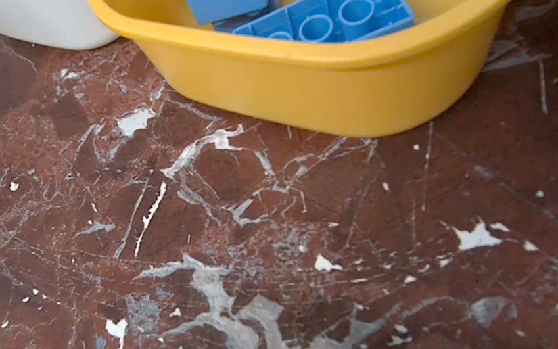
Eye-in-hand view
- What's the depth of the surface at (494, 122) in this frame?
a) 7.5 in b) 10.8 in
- a
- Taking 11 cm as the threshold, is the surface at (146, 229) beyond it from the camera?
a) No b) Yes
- b
